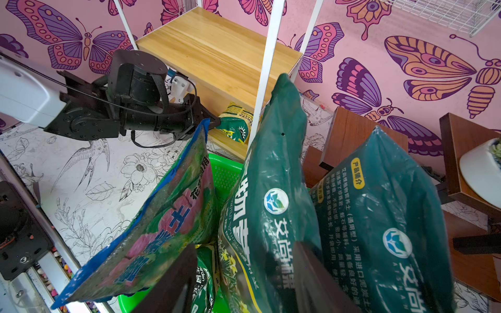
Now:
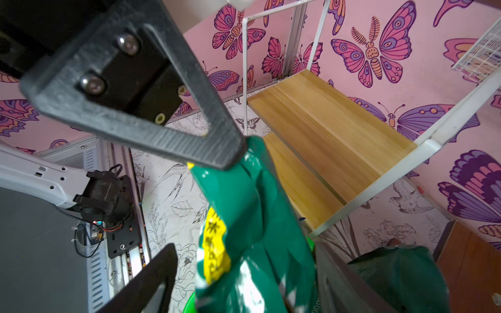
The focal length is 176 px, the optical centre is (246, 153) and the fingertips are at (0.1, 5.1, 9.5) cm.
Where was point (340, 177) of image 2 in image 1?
[245, 90]
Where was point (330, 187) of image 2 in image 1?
[239, 101]
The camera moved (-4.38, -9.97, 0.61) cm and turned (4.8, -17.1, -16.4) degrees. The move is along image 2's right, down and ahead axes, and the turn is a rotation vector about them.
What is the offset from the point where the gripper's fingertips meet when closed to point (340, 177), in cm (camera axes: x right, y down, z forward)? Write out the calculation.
Match in image 1: (245, 90)
Lens distortion: small, but non-square pixels can throw off triangulation
Estimated depth ≈ 29.9 cm
Right of the camera ≈ 16.1 cm
Down from the camera ≈ 3.8 cm
From the fingertips = (right, down, depth) - fingertips = (16.1, 3.8, 29.9) - (0.1, 5.1, 9.5) = (16.0, -1.3, 20.4) cm
Would closing now pinch that exact spot? no
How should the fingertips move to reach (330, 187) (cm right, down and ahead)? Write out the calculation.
Match in image 1: (239, 101)
Lens distortion: small, but non-square pixels can throw off triangulation
Estimated depth ≈ 29.3 cm
Right of the camera ≈ 14.1 cm
Down from the camera ≈ 5.3 cm
From the fingertips = (right, down, depth) - fingertips = (14.1, 5.3, 29.3) - (0.1, 5.1, 9.5) = (14.0, 0.2, 19.8) cm
Would closing now pinch that exact spot? no
